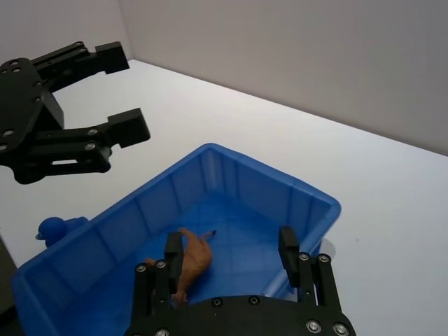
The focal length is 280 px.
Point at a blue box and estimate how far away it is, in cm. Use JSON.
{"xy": [73, 290], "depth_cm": 26.9}
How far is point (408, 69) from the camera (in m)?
0.383
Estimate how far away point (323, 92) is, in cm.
49.2
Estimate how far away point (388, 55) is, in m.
0.390
